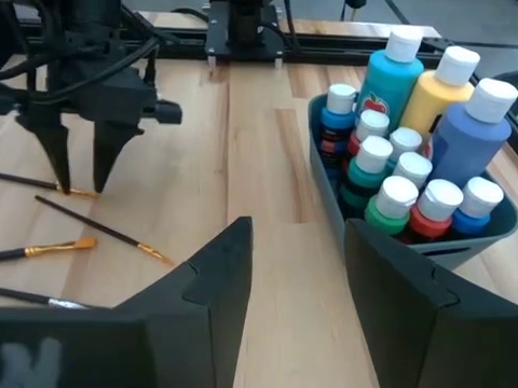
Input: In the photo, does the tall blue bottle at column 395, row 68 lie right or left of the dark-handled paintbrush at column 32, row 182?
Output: right
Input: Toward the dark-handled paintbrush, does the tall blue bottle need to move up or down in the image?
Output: down
